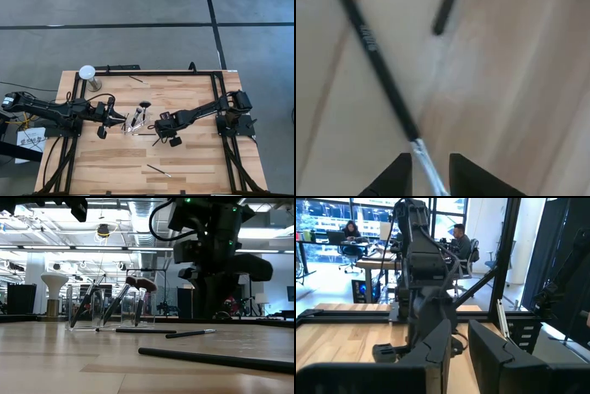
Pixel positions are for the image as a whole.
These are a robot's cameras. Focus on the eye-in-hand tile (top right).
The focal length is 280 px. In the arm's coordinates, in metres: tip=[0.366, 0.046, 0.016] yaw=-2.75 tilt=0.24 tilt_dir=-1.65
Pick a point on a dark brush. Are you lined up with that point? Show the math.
Dark brush: at (374, 50)
Going straight down, the gripper lands at: (420, 146)
Error right in the picture ≈ -0.022 m
Error up in the picture ≈ 0.045 m
Picture right, in the arm's axes = (cos(yaw), sin(yaw)) = (cos(-2.75), sin(-2.75)) = (-0.924, -0.382)
Picture up, in the arm's axes = (-sin(yaw), cos(yaw)) = (0.382, -0.924)
Move = error right × picture right + error up × picture up = -0.022 × (-0.924, -0.382) + 0.045 × (0.382, -0.924) = (0.038, -0.033) m
New position = tip + move = (0.366, 0.046) + (0.038, -0.033) = (0.404, 0.013) m
Length of the move = √(0.038² + (-0.033)²) = 0.050 m
Lined up (within 0.02 m)? 0.050 ≥ 0.02, so no
